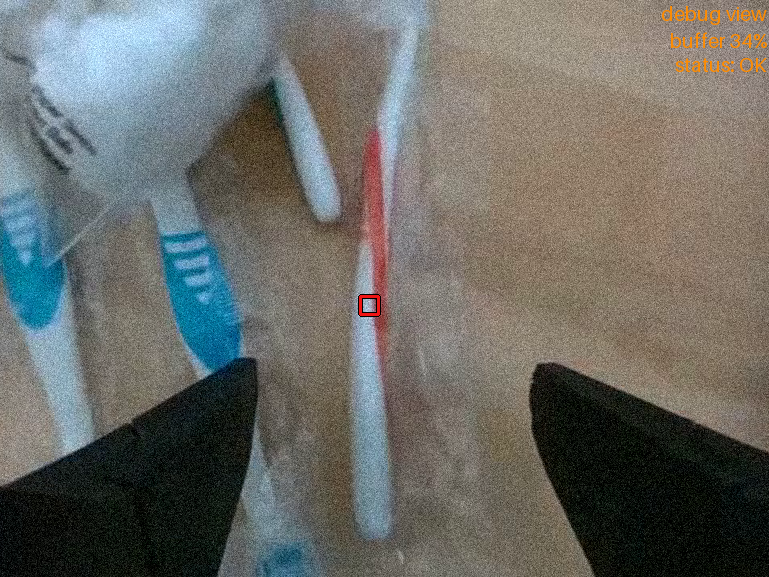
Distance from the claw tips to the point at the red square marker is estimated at two centimetres.
